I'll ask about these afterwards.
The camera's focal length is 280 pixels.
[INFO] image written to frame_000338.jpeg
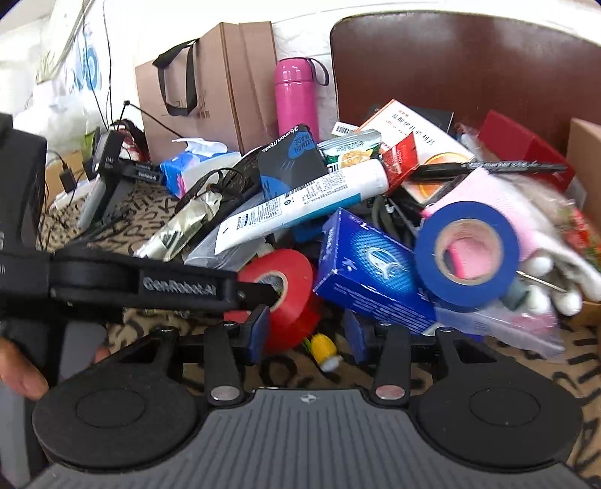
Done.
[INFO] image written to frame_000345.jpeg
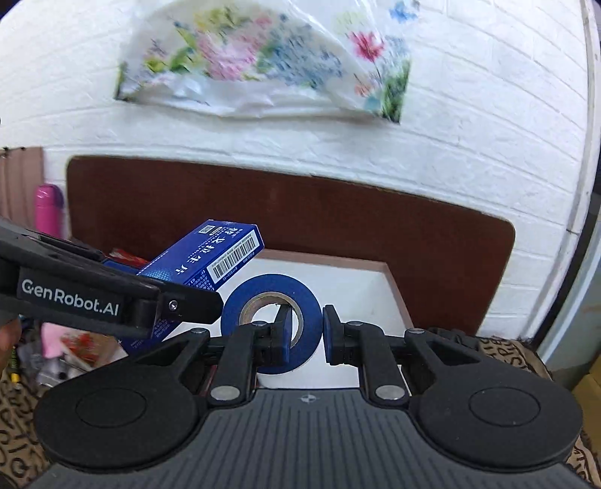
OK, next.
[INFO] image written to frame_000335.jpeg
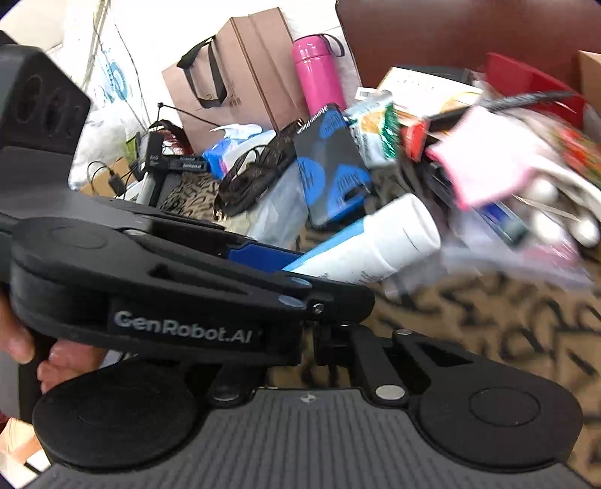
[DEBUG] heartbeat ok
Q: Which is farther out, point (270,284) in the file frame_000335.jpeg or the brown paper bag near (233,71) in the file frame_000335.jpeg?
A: the brown paper bag near (233,71) in the file frame_000335.jpeg
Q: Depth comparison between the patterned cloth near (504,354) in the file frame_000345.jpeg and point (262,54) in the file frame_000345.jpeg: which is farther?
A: the patterned cloth near (504,354) in the file frame_000345.jpeg
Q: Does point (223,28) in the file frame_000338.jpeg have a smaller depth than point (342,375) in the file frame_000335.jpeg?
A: no
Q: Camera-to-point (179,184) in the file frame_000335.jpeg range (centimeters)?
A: 58.4 centimetres
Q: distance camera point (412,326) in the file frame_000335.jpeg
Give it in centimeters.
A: 15.4 centimetres
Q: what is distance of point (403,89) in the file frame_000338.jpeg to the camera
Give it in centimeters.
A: 33.3 centimetres
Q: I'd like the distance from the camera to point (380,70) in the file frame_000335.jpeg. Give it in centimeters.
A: 36.2 centimetres
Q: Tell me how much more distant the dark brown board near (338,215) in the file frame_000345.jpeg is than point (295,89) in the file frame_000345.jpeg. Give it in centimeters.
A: 5.6 centimetres
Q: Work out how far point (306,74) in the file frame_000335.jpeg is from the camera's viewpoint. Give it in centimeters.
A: 39.6 centimetres
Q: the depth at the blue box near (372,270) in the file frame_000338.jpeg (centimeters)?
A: 13.4 centimetres
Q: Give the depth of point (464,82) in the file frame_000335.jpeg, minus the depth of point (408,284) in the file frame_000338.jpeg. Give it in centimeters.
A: 8.4 centimetres
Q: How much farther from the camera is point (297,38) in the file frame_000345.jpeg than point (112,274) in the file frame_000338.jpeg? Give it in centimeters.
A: 20.8 centimetres
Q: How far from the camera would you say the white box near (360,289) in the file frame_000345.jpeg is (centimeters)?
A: 43.2 centimetres
